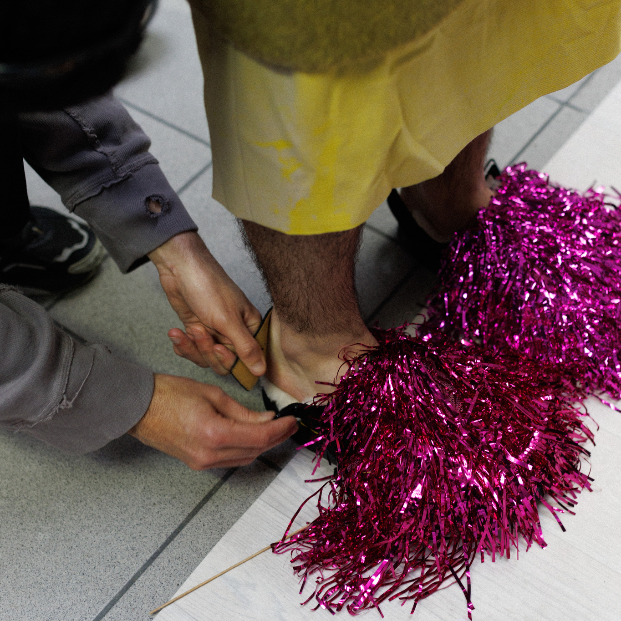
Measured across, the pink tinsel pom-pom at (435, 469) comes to 295 mm.
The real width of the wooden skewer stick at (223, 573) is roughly 4 mm.
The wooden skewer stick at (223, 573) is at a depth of 991 mm.
